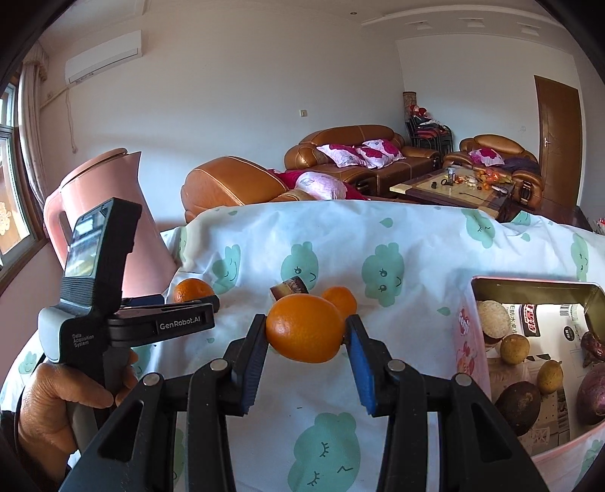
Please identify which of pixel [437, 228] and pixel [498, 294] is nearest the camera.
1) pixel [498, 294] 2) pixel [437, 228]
1
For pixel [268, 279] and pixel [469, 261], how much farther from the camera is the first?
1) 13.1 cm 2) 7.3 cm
2
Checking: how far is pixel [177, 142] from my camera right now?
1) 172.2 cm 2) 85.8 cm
1
